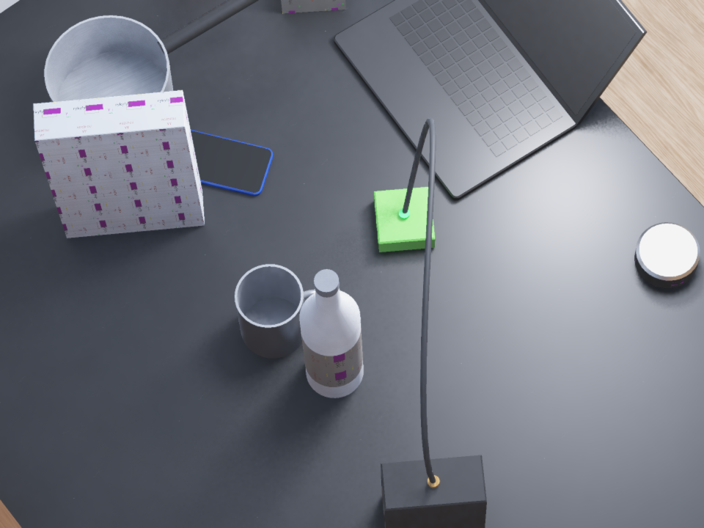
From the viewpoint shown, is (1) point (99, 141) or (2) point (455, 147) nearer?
(1) point (99, 141)

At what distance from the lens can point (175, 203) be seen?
124.60 inches

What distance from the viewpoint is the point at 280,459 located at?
3098mm

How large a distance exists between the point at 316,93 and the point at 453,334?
0.407 metres

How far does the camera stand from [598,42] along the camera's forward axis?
10.515 ft

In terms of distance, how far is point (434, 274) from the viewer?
10.492 ft

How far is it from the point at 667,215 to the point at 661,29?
1244mm

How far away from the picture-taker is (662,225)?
318.0 centimetres

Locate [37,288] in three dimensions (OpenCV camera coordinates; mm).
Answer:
(-424, 33, 3205)

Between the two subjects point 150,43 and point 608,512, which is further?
point 150,43

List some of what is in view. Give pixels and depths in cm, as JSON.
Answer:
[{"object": "laptop", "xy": [489, 75], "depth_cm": 330.3}, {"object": "phone", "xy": [231, 163], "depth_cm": 326.4}]

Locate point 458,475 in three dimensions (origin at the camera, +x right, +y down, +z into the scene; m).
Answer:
(0.132, 0.262, 2.950)

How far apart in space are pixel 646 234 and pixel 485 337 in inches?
10.10

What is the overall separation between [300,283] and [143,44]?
1.499 ft

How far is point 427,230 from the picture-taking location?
9.509ft

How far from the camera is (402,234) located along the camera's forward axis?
318.9 cm

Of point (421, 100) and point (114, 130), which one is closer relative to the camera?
point (114, 130)

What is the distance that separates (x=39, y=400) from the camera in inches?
123.64
